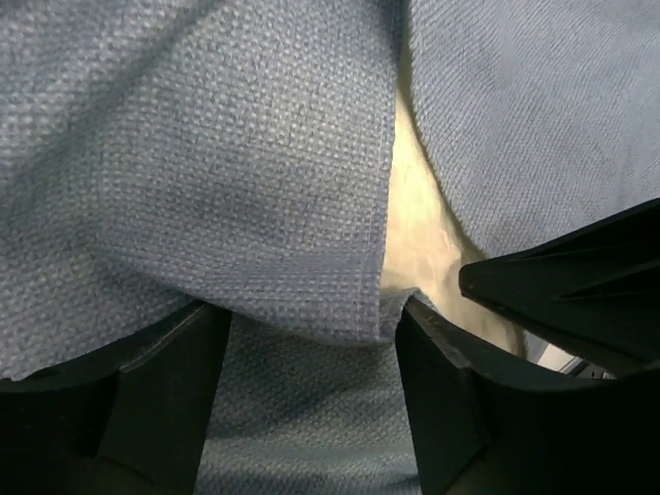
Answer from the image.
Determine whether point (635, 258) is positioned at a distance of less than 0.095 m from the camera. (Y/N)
N
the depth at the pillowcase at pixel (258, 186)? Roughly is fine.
~0.13 m
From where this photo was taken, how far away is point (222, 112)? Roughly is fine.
~0.12 m
